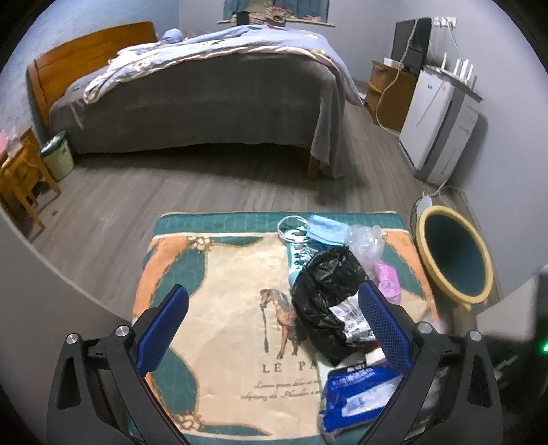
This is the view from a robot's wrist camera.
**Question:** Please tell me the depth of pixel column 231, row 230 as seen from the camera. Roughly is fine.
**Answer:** 367 millimeters

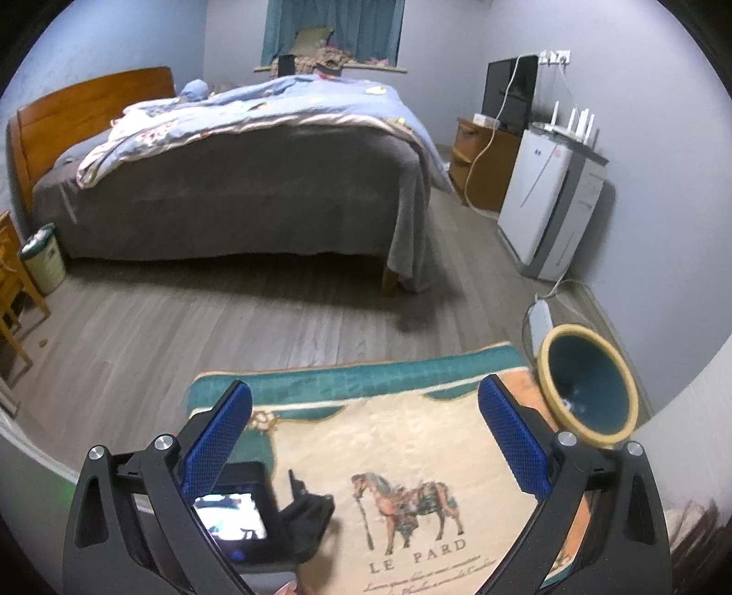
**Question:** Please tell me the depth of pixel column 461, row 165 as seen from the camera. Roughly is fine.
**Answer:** 1514 millimeters

